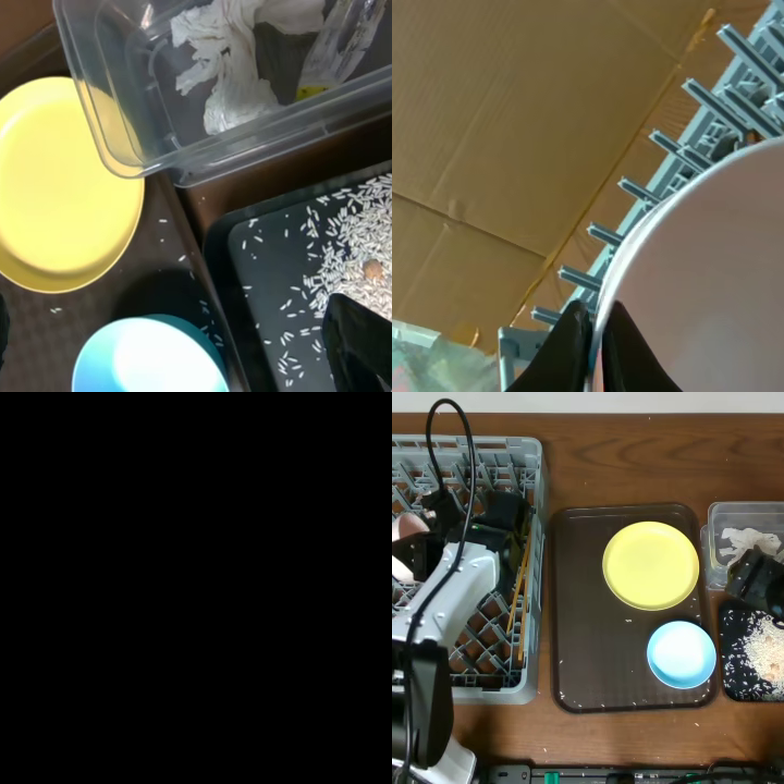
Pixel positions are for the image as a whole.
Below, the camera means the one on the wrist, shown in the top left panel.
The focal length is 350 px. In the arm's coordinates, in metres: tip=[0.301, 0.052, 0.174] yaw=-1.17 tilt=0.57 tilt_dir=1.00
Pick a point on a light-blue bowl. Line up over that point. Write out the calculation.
Light-blue bowl: pixel (147, 359)
Where the gripper would land: (245, 250)
Gap right in the picture ≈ -0.077 m
Gap up in the picture ≈ -0.093 m
Picture right, in the arm's axes = (cos(yaw), sin(yaw)) = (cos(-1.17), sin(-1.17)) = (0.390, -0.921)
Picture up, in the arm's axes = (-sin(yaw), cos(yaw)) = (0.921, 0.390)
Move = gap right * picture right + gap up * picture up = -0.077 * (0.390, -0.921) + (-0.093) * (0.921, 0.390) = (-0.116, 0.035) m
Target = tip + move = (0.301, 0.052) + (-0.116, 0.035) = (0.185, 0.087) m
Distance to move = sqrt((-0.116)^2 + 0.035^2) = 0.121 m
Already lined up (within 0.02 m)? 0.121 >= 0.02, so no
